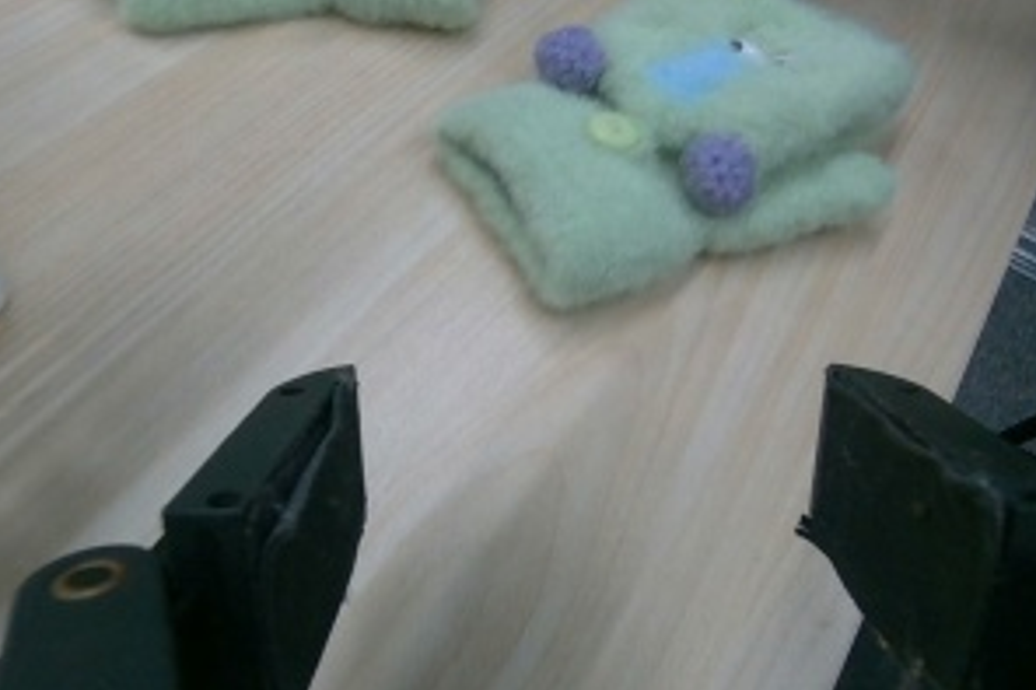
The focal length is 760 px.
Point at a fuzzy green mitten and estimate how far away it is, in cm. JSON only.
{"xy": [677, 152], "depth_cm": 16.3}
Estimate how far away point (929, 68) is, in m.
0.225
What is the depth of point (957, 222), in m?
0.193
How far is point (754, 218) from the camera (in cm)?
16.8
